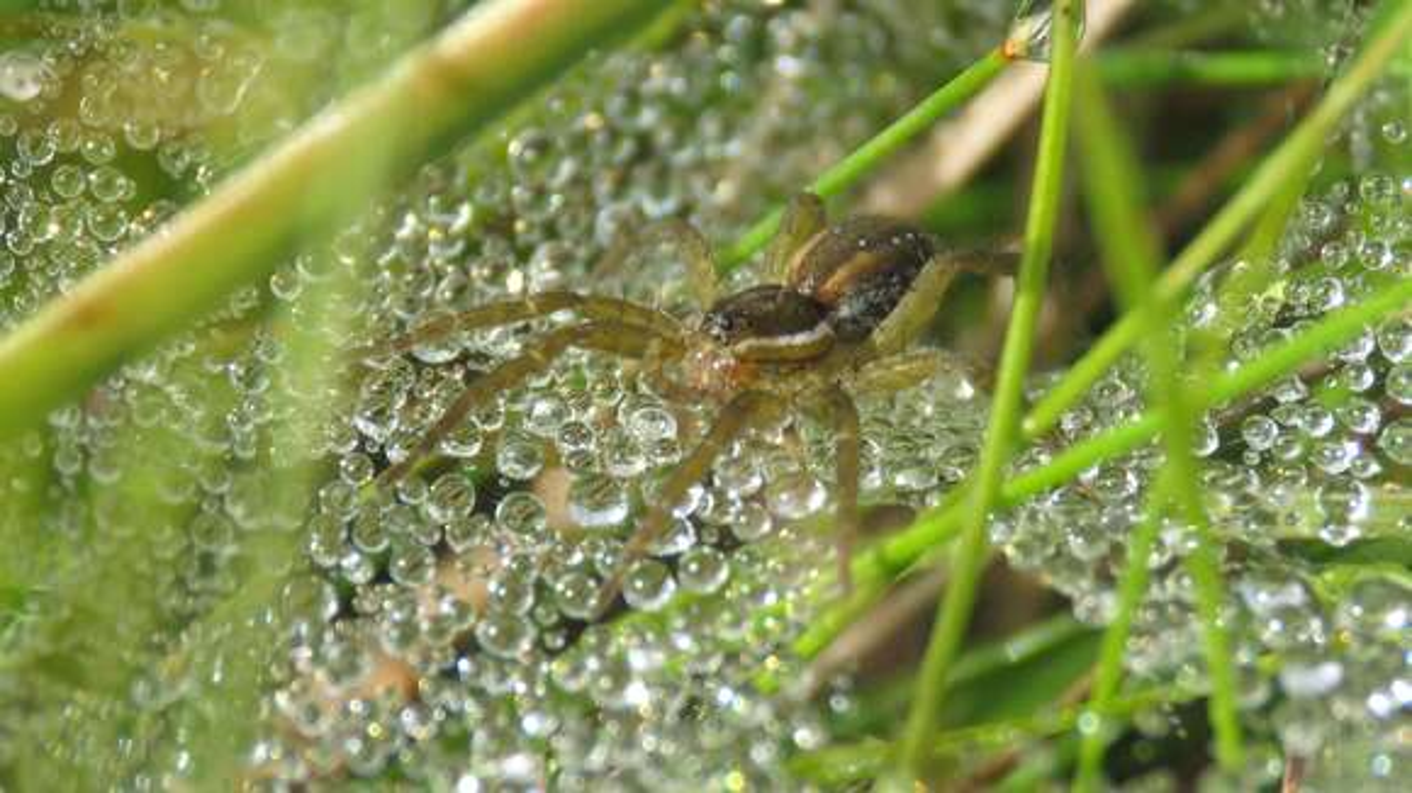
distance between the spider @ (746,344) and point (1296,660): 0.8 in
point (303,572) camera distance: 2.3 in
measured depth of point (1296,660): 2.0 in
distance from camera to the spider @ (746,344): 2.7 in
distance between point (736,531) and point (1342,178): 0.8 in
